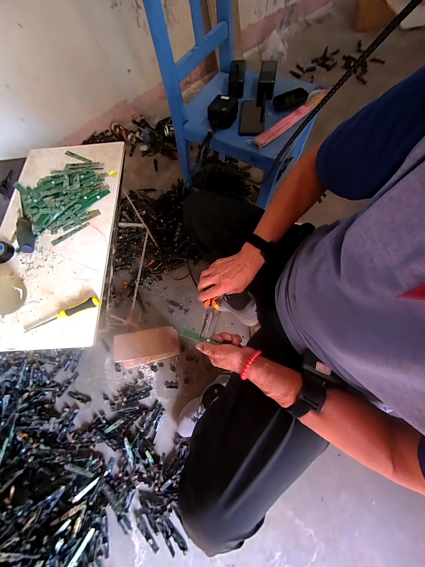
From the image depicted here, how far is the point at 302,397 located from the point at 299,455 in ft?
0.299

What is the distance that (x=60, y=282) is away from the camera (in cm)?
43.7

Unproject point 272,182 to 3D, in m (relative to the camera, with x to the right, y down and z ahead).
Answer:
(0.190, -0.320, 0.617)

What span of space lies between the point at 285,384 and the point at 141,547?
76.1cm

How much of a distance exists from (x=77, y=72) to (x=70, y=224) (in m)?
0.943

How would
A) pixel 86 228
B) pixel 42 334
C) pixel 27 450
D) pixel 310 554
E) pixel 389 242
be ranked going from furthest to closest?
pixel 27 450 > pixel 310 554 > pixel 86 228 > pixel 42 334 > pixel 389 242

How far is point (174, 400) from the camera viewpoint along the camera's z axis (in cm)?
72.3

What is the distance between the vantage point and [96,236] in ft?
1.572

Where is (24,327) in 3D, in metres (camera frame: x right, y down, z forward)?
(-0.384, 0.090, 0.400)

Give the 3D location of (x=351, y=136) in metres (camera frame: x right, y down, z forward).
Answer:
(0.185, -0.196, 0.260)

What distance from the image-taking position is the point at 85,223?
1.609 feet

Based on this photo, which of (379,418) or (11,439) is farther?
(11,439)

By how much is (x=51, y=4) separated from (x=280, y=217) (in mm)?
1190

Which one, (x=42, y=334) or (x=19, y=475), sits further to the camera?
(x=19, y=475)

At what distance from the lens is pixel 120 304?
868mm

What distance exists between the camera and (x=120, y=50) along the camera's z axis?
0.876 metres

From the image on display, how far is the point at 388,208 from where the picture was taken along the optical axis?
8.34 inches

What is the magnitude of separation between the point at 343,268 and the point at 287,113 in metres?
0.585

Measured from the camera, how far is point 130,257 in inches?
36.91

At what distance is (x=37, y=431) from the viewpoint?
0.673 metres

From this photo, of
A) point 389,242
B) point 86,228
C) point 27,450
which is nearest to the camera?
point 389,242

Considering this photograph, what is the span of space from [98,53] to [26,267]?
1.062 meters

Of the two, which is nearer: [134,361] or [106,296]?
[106,296]
